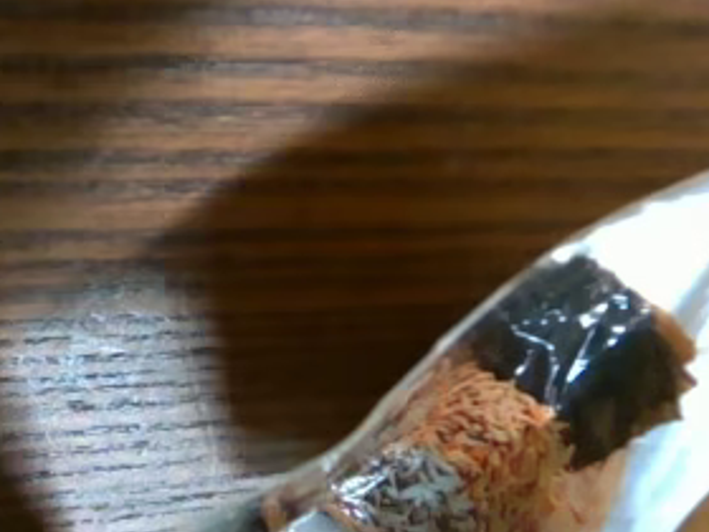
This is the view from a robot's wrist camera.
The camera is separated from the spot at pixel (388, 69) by 66mm.
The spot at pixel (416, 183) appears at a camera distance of 73mm.
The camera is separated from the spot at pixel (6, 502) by 78mm.
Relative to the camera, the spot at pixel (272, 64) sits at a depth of 62mm.
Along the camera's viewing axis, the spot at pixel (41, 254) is 64mm out.
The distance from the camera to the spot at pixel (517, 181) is 76mm.
